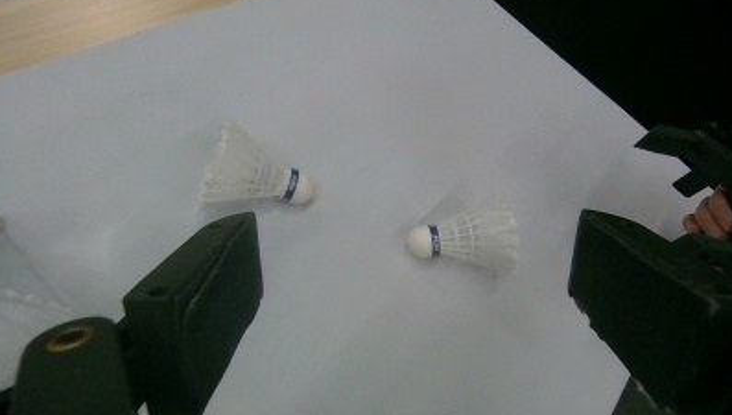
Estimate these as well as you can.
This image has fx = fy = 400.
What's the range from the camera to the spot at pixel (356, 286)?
300 mm from the camera.

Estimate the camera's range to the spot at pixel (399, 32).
I'd estimate 443 mm.

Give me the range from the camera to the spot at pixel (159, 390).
I'd estimate 65 mm.

